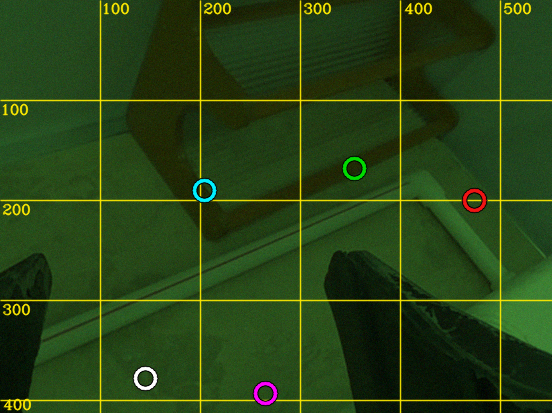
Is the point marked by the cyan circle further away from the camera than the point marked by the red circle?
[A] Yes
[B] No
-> B
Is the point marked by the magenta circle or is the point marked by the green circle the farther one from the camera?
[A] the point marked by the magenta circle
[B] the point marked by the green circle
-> B
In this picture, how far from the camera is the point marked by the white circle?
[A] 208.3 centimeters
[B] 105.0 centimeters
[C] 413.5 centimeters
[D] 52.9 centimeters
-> D
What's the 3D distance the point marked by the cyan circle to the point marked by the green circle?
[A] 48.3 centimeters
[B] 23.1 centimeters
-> B
